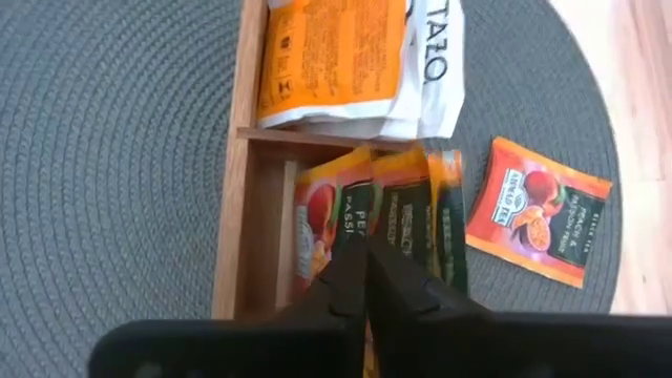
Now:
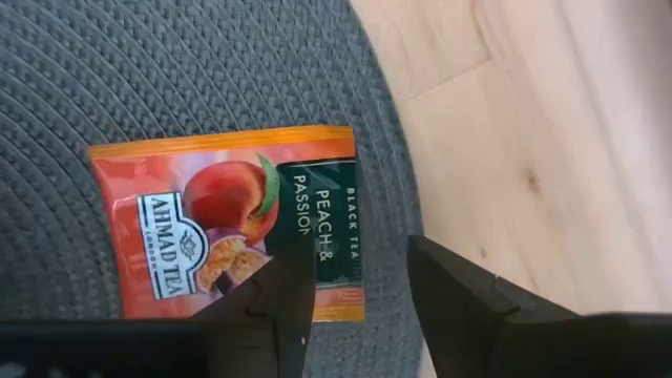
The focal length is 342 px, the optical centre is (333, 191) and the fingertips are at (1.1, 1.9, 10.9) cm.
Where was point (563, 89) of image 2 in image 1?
out of view
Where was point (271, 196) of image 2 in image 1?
[560, 199]
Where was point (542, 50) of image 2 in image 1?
out of view
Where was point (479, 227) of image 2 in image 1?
[645, 263]
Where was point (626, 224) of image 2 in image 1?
out of view
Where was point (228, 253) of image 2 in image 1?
[533, 215]
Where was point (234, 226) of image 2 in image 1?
[541, 203]
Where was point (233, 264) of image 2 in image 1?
[532, 222]
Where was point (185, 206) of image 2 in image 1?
[524, 182]
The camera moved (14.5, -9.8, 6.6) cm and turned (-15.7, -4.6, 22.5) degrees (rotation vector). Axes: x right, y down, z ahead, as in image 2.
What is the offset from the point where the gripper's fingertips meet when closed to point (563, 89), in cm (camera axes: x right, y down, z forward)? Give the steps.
Same point in image 1: out of view, so can't triangulate
Depth ≈ 11.2 cm
Right of the camera = (x - centre x) × depth / focal length = (563 - 333) × 11.2 / 342 = 7.5 cm
Down from the camera = (y - centre y) × depth / focal length = (89 - 191) × 11.2 / 342 = -3.3 cm
From the fingertips = (right, down, depth) - fingertips = (7.5, -3.3, 11.2) - (1.1, 1.9, 10.9) = (6.4, -5.2, 0.3) cm
Between the fingers? no
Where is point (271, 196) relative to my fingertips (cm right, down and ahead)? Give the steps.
Same point in image 1: (560, 199)
Lens distortion: small
Without the rotation = (560, 199) rotated by (15.7, 4.6, -22.5) degrees = (584, -4)
Parallax in x = 584 - 271 = 313 px
Pixels from centre = 584 - 333 = 251 px
Depth = (focal length × move right - pixels from centre × move ahead) / parallax = (342 × 14.5 - 251 × 6.6) / 313 = (4959 - 1656.6) / 313 = 3302.4 / 313 = 10.6 cm
Right of the camera = (x - centre x) × depth / focal length = (271 - 333) × 10.6 / 342 = -1.9 cm
Down from the camera = (y - centre y) × depth / focal length = (196 - 191) × 10.6 / 342 = 0.2 cm
From the fingertips = (right, down, depth) - fingertips = (-1.9, 0.2, 10.6) - (1.1, 1.9, 10.9) = (-3.0, -1.7, -0.3) cm
Between the fingers? maybe
